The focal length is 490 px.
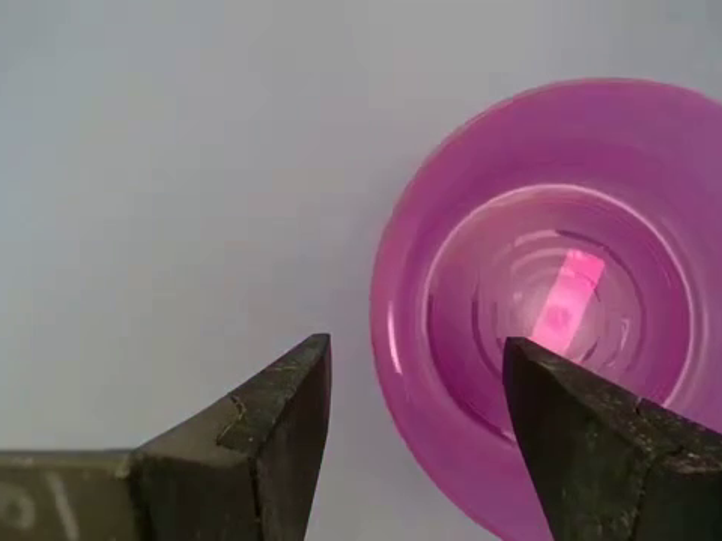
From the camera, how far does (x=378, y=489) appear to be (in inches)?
6.48

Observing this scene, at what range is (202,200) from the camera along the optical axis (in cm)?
18.6

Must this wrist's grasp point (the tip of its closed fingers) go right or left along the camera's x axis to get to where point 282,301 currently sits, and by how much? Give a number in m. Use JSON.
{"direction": "left", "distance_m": 0.041}

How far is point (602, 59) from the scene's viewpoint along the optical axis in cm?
18.7

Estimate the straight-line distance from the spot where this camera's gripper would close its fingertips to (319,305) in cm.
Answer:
7.3

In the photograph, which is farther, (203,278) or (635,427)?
(203,278)

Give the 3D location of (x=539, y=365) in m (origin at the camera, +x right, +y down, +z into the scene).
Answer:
(0.032, 0.017, 0.087)

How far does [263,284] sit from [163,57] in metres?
0.10

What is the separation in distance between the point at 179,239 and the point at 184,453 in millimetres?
138

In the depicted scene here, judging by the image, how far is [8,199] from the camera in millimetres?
190

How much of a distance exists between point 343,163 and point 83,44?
4.70 inches

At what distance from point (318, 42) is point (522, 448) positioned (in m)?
0.17

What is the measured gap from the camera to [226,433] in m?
0.06

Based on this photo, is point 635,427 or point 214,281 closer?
point 635,427

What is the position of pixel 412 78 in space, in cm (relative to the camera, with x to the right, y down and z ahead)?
(2.0, -7.5, 19.1)

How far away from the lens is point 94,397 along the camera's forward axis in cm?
17.4

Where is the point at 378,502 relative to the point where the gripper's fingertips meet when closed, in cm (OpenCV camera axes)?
(-0.7, 6.0, 5.5)

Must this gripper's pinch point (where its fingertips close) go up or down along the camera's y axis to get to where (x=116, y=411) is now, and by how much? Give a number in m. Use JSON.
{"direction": "down", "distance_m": 0.031}

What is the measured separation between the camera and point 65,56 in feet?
0.65

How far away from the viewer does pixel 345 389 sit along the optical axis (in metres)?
0.17

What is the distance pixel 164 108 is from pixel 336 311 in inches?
4.16

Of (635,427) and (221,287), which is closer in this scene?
(635,427)

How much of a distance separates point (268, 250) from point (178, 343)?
0.153 feet

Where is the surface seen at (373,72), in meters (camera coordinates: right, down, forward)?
(0.005, -0.078, 0.192)

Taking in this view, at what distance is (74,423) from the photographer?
17.3 centimetres
